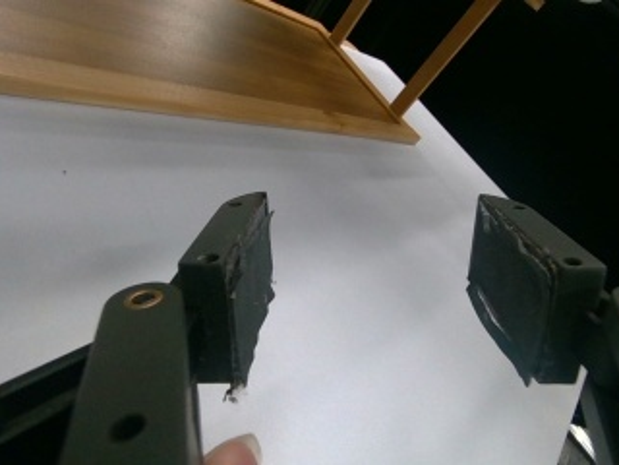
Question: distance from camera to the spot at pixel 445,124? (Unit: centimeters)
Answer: 133.4 cm

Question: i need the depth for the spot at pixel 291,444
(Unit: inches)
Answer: 6.5 in

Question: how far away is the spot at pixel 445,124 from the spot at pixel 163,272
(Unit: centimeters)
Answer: 130.8 cm

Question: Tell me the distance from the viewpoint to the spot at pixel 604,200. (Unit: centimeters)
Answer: 105.7 cm

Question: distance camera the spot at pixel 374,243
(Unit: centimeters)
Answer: 29.9 cm

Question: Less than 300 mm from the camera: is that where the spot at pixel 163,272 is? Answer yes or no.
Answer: yes

